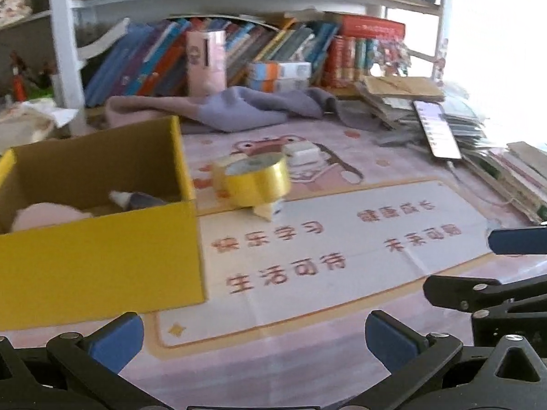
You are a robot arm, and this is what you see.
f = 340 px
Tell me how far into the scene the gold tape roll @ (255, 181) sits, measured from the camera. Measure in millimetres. About 410 millimetres.
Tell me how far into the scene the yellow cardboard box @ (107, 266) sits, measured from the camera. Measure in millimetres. About 261 millimetres.
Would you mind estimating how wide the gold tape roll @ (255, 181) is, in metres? About 0.080 metres.
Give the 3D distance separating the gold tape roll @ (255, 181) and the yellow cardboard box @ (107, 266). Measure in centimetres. About 21.1 centimetres.
